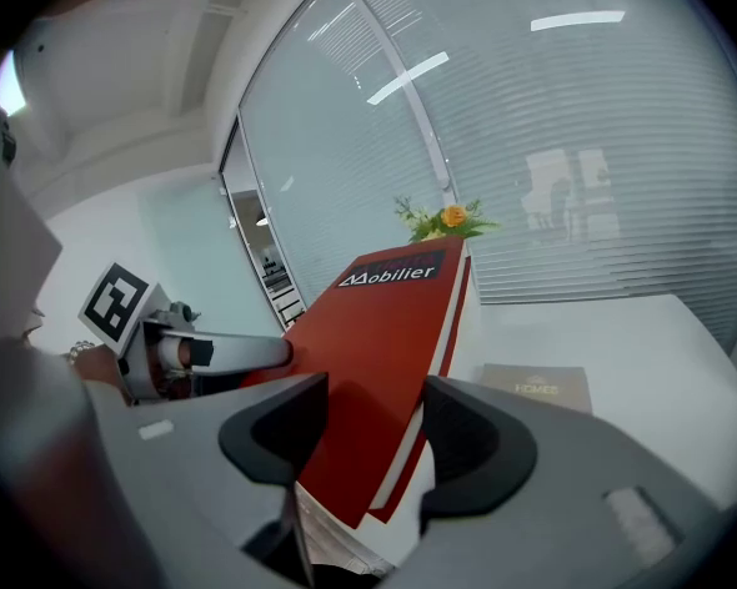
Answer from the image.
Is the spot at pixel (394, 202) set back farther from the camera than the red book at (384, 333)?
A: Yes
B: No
A: Yes
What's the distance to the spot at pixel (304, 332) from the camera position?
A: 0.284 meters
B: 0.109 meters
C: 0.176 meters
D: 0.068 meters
C: 0.176 meters
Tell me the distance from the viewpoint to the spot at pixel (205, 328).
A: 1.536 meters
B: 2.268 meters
A: 1.536 meters
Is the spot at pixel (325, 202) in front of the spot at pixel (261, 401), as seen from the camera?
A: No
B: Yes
A: No
